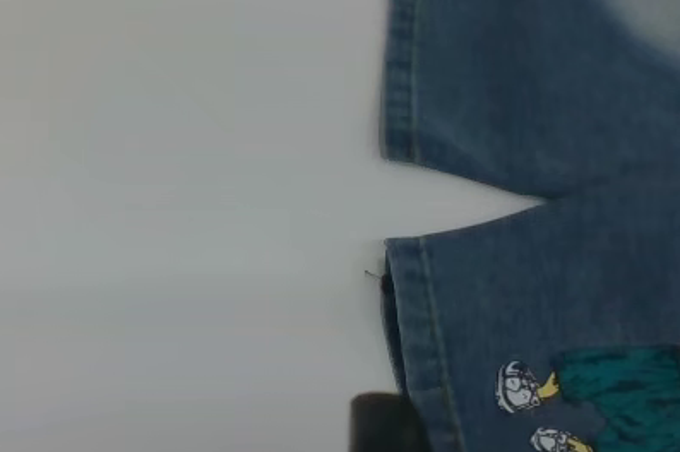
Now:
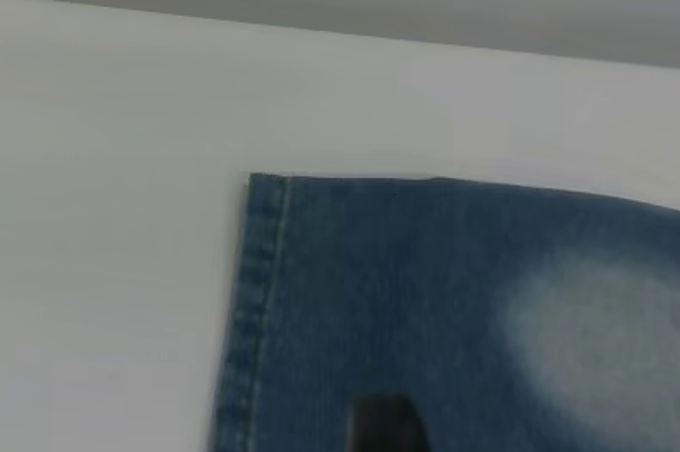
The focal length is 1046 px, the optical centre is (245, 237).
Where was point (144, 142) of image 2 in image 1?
out of view
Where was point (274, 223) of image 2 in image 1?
out of view
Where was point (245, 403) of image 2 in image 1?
[407, 58]
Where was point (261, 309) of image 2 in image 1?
[412, 5]
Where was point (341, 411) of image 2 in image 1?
[480, 56]
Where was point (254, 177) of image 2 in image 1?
out of view
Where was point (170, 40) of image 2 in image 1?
out of view
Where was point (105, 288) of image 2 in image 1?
[295, 0]
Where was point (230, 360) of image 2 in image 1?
[392, 34]
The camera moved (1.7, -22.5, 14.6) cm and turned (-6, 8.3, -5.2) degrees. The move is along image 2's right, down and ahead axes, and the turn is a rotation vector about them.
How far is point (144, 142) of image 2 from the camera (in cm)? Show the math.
Same point in image 1: out of view, so can't triangulate
Estimated depth ≈ 48.9 cm
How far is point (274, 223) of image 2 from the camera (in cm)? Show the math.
Same point in image 1: out of view, so can't triangulate
Estimated depth ≈ 47.7 cm
